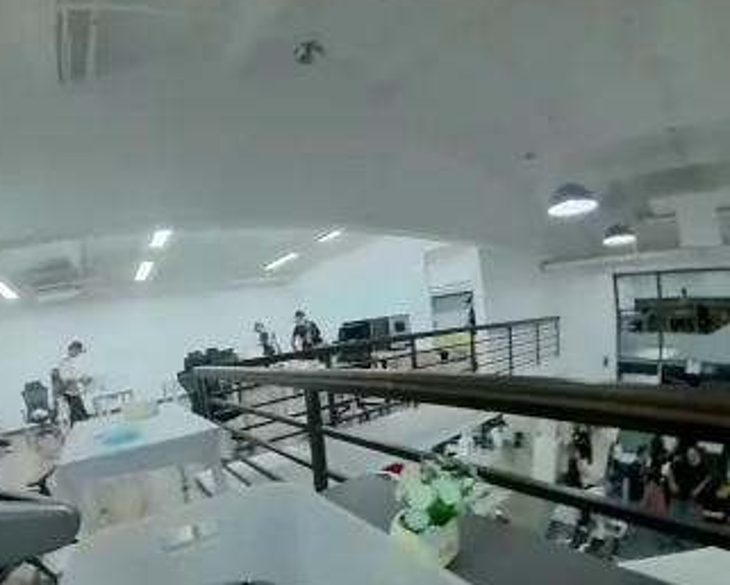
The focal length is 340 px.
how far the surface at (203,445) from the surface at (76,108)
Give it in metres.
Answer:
2.37 m
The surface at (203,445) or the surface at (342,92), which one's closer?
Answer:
the surface at (203,445)
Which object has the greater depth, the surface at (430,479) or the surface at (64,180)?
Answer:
the surface at (64,180)
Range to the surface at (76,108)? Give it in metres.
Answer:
1.79 m
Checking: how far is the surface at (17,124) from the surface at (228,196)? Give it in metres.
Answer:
1.59 m
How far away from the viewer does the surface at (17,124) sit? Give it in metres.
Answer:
1.55 m
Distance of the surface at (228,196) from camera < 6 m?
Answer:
yep
